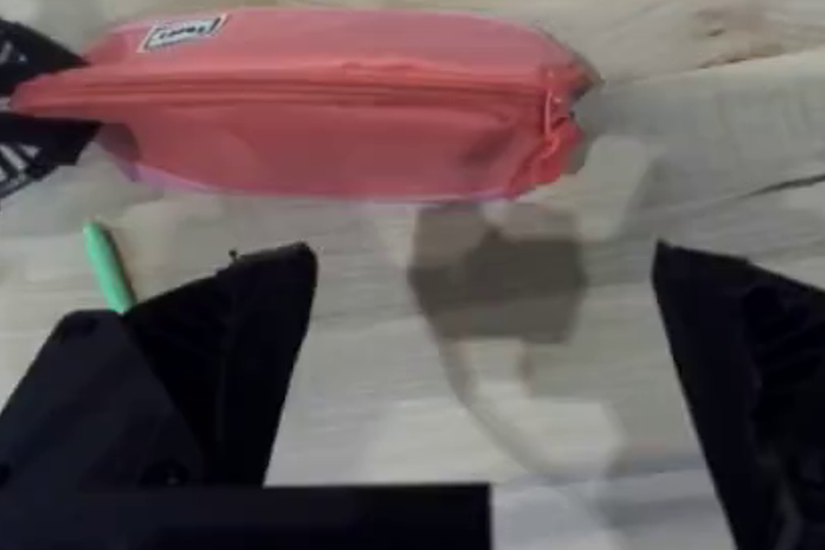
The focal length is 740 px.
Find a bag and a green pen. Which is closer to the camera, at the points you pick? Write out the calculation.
Bag: pixel (375, 104), depth ≈ 26.6 cm
Green pen: pixel (100, 249), depth ≈ 36.3 cm
Comparison: 26.6 < 36.3
Answer: bag
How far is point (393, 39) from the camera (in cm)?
27.4
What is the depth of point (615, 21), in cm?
34.1
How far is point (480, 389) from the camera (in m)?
0.350
